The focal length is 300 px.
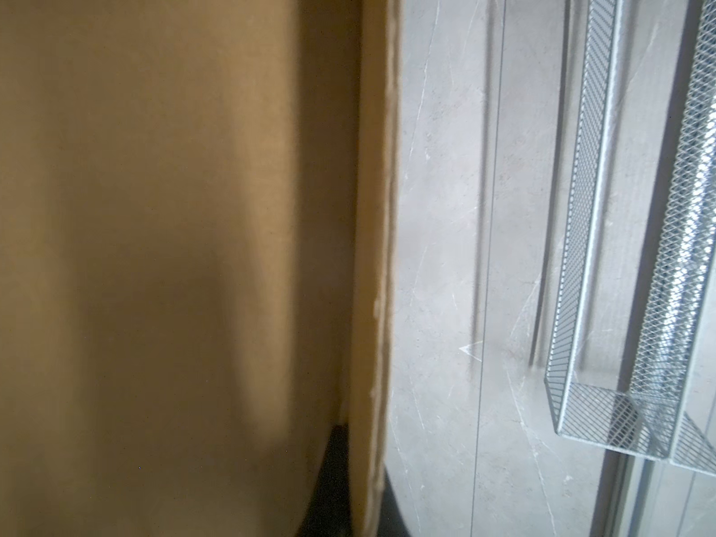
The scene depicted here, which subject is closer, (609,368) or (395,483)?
(609,368)

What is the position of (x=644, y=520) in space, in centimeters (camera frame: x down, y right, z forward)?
(31.5, 38.3, 40.6)

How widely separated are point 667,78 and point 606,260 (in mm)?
178

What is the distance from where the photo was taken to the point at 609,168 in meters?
0.339

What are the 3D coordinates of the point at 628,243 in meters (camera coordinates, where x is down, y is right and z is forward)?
(-0.027, 0.309, 0.349)

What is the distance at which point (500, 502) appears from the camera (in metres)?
0.478

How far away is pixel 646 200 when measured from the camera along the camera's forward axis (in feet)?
1.097

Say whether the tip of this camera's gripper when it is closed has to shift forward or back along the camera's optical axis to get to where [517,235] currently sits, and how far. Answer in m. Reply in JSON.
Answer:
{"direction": "forward", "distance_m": 0.289}

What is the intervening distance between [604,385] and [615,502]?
16.2 centimetres

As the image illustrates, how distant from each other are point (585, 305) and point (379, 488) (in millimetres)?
416

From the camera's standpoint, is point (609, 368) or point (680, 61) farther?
point (609, 368)

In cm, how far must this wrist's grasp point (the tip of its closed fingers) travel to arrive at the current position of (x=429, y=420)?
44.4

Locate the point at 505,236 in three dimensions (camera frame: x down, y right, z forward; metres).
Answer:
(-0.038, 0.188, 0.388)

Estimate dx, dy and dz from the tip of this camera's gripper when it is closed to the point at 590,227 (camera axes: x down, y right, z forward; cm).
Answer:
(-8.3, 19.7, 16.1)

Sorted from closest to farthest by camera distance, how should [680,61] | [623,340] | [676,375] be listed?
[680,61] → [676,375] → [623,340]

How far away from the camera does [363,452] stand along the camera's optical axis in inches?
2.97

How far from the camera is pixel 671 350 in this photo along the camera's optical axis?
0.332m

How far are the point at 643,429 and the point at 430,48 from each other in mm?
455

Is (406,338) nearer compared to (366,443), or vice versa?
(366,443)

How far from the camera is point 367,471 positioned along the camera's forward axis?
0.070m

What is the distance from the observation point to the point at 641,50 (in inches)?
12.16

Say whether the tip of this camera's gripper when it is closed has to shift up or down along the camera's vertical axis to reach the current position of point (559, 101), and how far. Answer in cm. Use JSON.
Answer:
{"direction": "up", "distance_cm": 22.5}

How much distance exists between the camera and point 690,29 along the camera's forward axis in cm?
29.3

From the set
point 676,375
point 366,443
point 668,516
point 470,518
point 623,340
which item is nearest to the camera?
point 366,443

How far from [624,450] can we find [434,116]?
15.14 inches

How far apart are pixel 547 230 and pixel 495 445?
308 millimetres

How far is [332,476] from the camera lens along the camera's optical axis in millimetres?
70
